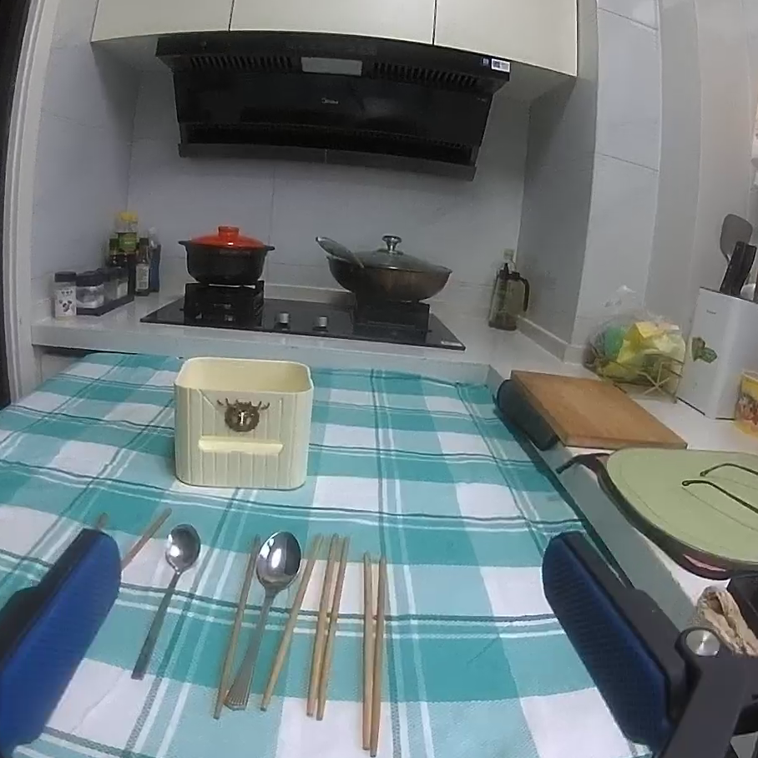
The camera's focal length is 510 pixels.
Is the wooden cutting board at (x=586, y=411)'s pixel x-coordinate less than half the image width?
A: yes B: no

B

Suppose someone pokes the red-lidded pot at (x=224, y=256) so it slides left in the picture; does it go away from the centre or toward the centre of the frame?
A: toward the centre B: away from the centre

B

